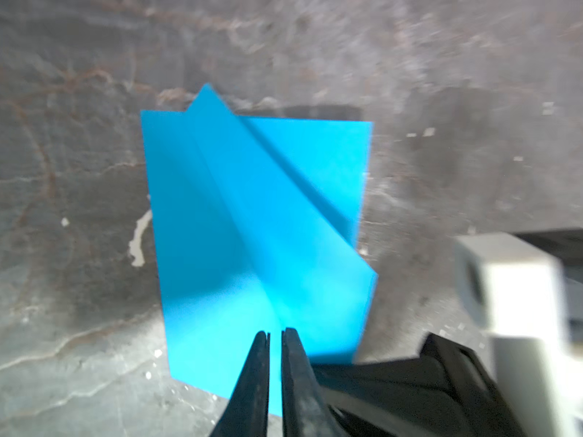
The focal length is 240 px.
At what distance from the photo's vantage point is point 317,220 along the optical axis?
0.376 ft

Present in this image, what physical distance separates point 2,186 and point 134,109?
4.0 centimetres

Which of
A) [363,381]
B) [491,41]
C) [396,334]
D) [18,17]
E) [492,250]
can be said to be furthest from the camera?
[396,334]

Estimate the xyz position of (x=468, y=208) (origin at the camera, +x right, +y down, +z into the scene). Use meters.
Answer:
(0.140, -0.008, 0.203)

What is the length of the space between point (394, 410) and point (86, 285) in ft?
0.431

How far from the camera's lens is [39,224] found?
0.226 ft

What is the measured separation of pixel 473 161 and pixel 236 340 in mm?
199

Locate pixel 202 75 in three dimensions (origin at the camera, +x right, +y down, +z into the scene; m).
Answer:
(-0.031, -0.046, 0.080)

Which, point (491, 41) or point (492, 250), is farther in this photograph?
point (491, 41)

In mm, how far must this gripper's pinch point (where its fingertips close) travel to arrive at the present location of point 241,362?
37

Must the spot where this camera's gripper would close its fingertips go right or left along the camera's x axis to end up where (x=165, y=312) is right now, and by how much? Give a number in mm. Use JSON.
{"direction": "left", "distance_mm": 44}

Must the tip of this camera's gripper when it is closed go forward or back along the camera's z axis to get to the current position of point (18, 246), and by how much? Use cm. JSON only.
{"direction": "back", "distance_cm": 2.8}

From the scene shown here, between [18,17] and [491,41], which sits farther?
[491,41]

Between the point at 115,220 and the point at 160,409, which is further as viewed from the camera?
the point at 160,409

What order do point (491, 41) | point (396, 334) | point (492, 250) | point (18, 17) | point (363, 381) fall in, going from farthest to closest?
point (396, 334), point (491, 41), point (363, 381), point (492, 250), point (18, 17)

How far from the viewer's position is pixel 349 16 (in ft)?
0.336

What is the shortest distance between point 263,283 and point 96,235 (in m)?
0.067

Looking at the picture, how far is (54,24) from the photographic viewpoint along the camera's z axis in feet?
0.193

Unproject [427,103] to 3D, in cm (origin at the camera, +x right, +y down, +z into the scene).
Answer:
(7.8, -6.2, 14.4)

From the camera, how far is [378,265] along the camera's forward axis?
16.2cm

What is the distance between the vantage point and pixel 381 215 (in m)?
0.150

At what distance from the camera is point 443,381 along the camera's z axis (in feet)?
0.421

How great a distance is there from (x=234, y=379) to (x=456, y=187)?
0.612 feet

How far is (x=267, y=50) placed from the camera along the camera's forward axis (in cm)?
8.9

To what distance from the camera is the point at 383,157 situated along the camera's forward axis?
13.7 centimetres

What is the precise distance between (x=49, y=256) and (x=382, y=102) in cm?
14.8

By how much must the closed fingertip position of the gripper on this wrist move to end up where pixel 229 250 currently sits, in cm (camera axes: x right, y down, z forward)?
(-1.9, -3.4, 0.6)
